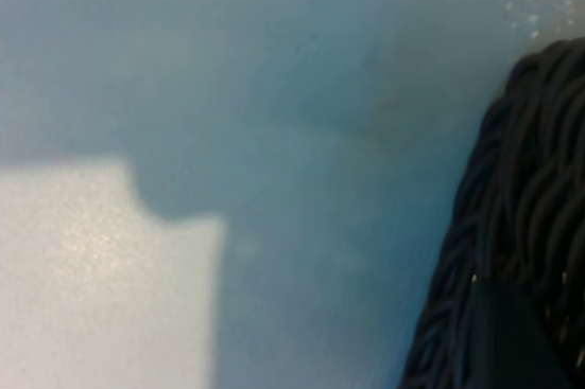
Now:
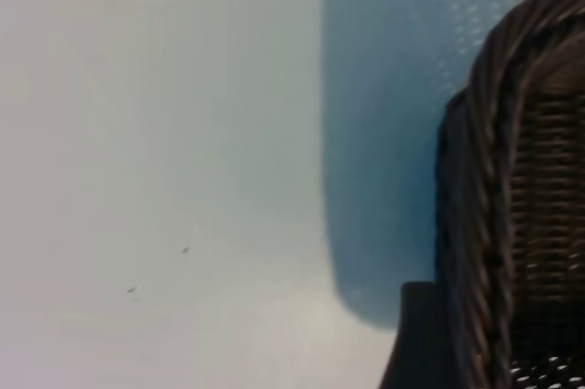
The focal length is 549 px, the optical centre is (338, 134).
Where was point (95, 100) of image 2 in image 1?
out of view
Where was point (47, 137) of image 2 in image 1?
out of view
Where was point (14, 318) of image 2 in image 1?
out of view
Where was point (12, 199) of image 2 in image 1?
out of view
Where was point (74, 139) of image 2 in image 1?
out of view
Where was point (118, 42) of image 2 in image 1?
out of view
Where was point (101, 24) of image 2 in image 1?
out of view
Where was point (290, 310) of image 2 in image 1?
out of view
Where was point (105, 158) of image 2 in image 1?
out of view
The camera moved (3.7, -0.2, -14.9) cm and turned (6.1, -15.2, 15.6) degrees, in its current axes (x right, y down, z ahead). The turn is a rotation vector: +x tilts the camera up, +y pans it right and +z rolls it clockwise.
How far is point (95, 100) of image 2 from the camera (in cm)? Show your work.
Same point in image 1: out of view, so can't triangulate
Depth by eye ~ 20.8 cm
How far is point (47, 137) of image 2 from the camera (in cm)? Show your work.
Same point in image 1: out of view, so can't triangulate
Depth by eye ~ 20.6 cm
